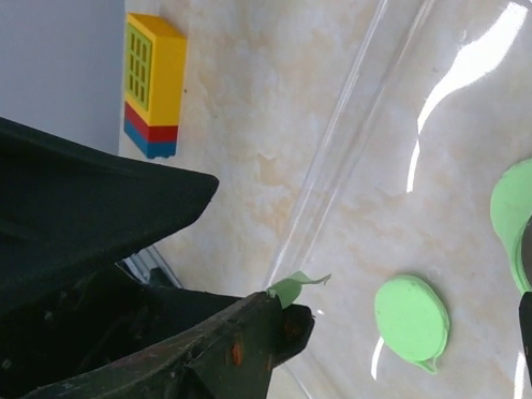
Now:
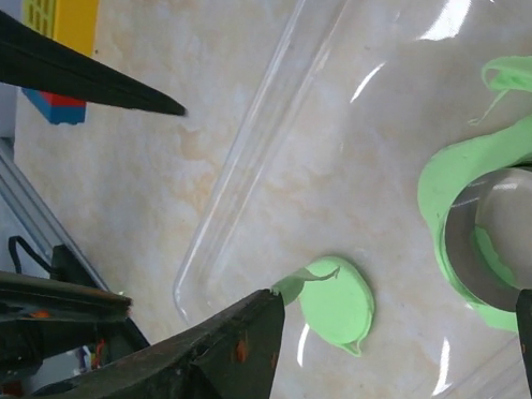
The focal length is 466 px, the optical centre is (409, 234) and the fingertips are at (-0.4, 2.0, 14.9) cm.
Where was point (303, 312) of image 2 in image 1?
[378, 329]
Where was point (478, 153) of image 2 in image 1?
out of view
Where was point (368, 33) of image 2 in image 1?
[435, 55]
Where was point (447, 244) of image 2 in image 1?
[523, 260]
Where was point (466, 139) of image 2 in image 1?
out of view
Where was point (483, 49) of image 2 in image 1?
out of view
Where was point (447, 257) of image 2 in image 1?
[524, 274]
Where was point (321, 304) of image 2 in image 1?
[395, 320]
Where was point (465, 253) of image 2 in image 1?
out of view
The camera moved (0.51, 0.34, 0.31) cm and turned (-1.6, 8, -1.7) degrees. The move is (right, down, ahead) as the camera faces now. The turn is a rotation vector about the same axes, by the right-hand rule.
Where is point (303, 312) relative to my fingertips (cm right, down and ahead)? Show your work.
In image 1: (378, 329)
Lens distortion: small
Without the rotation = (378, 329) rotated by (1.6, -8, 1.7) degrees = (309, 315)
Parallax in x = 309 - 303 = 6 px, too small to triangulate
Depth ≈ 34.2 cm
Right of the camera = (x - centre x) × depth / focal length = (303 - 409) × 34.2 / 466 = -7.8 cm
Down from the camera = (y - centre y) × depth / focal length = (312 - 234) × 34.2 / 466 = 5.7 cm
Offset = (right, down, depth) - fingertips = (-7.8, 5.7, 34.2) - (-0.4, 2.0, 14.9) = (-7.4, 3.7, 19.3) cm
If I closed now, would that point be between the fingertips? no
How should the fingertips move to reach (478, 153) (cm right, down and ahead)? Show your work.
In image 1: out of view, so can't triangulate
Depth ≈ 24.0 cm
Right of the camera = (x - centre x) × depth / focal length = (478 - 409) × 24.0 / 466 = 3.6 cm
Down from the camera = (y - centre y) × depth / focal length = (153 - 234) × 24.0 / 466 = -4.2 cm
Offset = (right, down, depth) - fingertips = (3.6, -4.2, 24.0) - (-0.4, 2.0, 14.9) = (4.0, -6.2, 9.1) cm
If I closed now, would that point be between the fingertips? no
